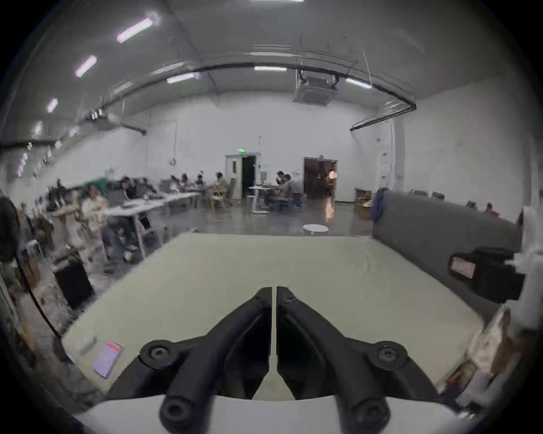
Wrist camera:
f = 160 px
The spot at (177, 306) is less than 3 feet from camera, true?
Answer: Yes.
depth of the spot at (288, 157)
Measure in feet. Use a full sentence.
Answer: The spot at (288, 157) has a depth from the camera of 22.4 feet.
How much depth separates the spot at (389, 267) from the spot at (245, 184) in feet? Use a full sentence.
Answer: Relative to the spot at (389, 267), the spot at (245, 184) is further back by 20.2 feet.
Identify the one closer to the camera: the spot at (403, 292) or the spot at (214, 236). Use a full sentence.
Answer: Between the spot at (403, 292) and the spot at (214, 236), the one more in the foreground is the spot at (403, 292).
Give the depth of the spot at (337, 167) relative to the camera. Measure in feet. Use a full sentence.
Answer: The camera depth at the spot at (337, 167) is 23.0 feet.
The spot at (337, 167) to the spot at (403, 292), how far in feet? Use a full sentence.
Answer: The spot at (403, 292) lies at a distance from the spot at (337, 167) of about 24.1 feet.
